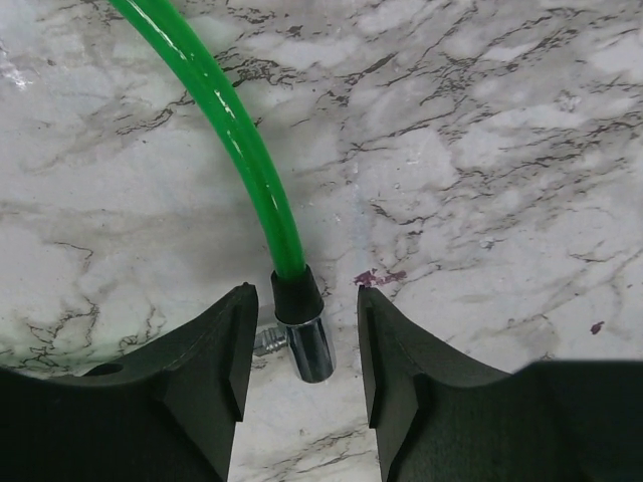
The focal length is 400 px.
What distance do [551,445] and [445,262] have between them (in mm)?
164

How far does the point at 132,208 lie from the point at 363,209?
9.4 cm

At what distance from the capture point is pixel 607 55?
15.8 centimetres

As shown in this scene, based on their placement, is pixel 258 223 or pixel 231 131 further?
pixel 258 223

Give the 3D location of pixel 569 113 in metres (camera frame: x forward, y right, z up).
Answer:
(0.167, 0.105, 0.057)

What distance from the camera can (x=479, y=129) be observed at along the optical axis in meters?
0.16

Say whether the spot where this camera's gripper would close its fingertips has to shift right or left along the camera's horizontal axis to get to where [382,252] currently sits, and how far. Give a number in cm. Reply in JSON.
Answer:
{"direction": "right", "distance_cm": 3.3}

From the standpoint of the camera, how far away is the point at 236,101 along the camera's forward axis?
0.422 ft

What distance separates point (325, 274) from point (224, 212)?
2.11 inches

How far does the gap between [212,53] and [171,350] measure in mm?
102

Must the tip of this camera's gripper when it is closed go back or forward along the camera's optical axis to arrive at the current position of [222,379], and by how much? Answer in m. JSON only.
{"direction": "back", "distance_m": 0.045}

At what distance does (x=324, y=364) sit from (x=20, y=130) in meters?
0.15

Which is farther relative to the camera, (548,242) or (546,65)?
(548,242)

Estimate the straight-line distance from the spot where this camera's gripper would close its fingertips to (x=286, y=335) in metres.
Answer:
0.03

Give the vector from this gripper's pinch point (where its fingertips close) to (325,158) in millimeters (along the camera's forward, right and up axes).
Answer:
(9, 7, 54)

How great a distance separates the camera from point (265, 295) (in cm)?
18.2

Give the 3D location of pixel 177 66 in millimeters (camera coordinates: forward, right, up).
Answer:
(121, -46, 56)

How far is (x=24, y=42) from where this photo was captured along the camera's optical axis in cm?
12.4

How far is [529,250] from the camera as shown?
7.73 inches

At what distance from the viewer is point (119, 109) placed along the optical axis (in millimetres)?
137

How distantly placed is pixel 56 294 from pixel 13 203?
41 mm

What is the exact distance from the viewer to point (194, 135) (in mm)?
146

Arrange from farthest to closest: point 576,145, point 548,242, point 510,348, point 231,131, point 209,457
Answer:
point 510,348, point 548,242, point 576,145, point 231,131, point 209,457

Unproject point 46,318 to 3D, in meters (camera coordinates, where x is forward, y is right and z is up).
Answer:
(0.169, -0.121, -0.032)

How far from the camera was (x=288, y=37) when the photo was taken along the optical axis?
0.14 m

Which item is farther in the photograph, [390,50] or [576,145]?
[576,145]

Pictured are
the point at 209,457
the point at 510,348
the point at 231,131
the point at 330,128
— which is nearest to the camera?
the point at 209,457
